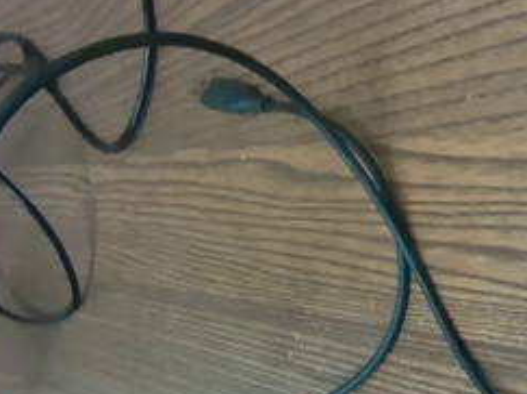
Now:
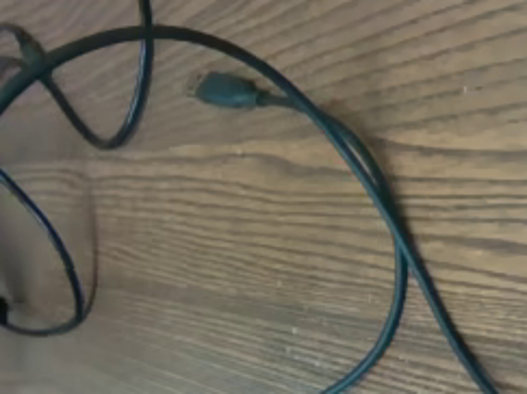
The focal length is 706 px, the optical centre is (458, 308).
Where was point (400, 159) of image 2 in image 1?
[403, 165]
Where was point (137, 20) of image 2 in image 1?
[141, 26]
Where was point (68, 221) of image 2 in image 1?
[69, 225]
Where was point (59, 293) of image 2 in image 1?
[60, 295]
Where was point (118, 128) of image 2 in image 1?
[121, 132]
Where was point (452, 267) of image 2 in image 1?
[454, 273]
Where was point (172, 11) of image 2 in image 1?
[176, 18]
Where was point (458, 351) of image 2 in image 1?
[460, 357]
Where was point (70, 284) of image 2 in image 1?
[70, 287]
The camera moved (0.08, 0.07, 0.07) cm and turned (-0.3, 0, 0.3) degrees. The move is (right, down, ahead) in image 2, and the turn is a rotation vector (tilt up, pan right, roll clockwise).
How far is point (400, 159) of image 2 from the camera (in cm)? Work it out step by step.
Match in image 1: (403, 165)
Lens distortion: small
Without the rotation = (403, 165) rotated by (0.3, 0, -0.3) degrees = (402, 161)
Disparity in x = 402 - 400 = 2 px, too small to triangulate
Depth ≈ 26.6 cm
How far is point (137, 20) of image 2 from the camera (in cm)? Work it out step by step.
Match in image 1: (141, 26)
Lens distortion: small
Without the rotation = (141, 26) rotated by (0.3, 0, -0.3) degrees = (139, 23)
Disparity in y = 23 - 20 = 3 px, too small to triangulate
Depth ≈ 37.1 cm
